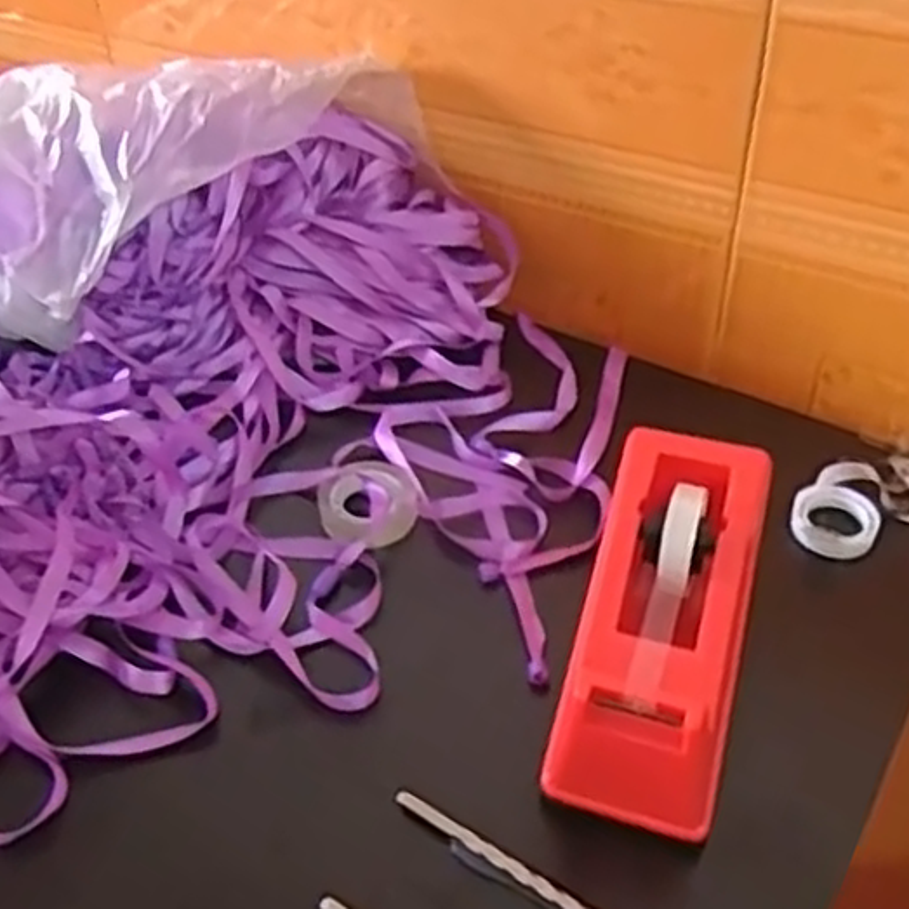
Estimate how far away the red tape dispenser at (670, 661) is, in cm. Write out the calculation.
Edges: (694, 436), (622, 822)
True span ≈ 15.6 cm
Apparent span = √((694 − 622)² + (822 − 436)²) = 393 px
Focal length ≈ 1100 px
Distance = focal length × true span / apparent span = 1100 × 15.6 / 393 = 43.7 cm
